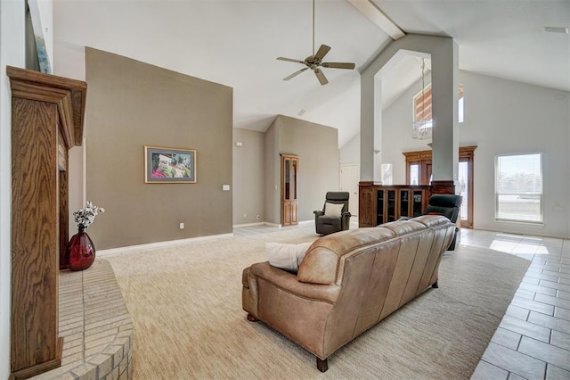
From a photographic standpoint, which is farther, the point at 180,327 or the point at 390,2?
the point at 390,2

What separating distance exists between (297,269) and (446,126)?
192 inches

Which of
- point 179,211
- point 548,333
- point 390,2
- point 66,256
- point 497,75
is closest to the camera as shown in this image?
point 548,333

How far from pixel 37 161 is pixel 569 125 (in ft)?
28.9

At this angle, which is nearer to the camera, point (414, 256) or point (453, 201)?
point (414, 256)

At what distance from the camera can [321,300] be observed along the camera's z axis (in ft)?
5.08

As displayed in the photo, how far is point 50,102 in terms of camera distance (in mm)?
1195

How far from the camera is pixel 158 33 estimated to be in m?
4.34

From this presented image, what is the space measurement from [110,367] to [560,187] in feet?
28.0

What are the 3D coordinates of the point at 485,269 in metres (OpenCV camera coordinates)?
(2.88, 1.14, 3.67)

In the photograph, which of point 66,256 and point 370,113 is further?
point 370,113

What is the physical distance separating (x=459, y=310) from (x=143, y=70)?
598 cm

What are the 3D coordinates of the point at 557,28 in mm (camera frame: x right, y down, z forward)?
(3732, -2205, 3512)

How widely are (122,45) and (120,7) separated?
0.68m

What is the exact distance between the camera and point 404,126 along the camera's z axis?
8.62 metres

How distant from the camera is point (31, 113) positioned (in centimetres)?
115

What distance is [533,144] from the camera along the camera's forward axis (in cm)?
618

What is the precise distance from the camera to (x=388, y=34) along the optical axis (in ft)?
18.4

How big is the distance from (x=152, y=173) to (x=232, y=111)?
2265mm

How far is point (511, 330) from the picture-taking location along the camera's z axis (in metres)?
2.14

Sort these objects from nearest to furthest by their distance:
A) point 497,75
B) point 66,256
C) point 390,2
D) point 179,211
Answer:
1. point 66,256
2. point 390,2
3. point 179,211
4. point 497,75

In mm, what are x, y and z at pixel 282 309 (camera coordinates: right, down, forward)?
(-16, 860, 1838)

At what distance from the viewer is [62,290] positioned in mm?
2277
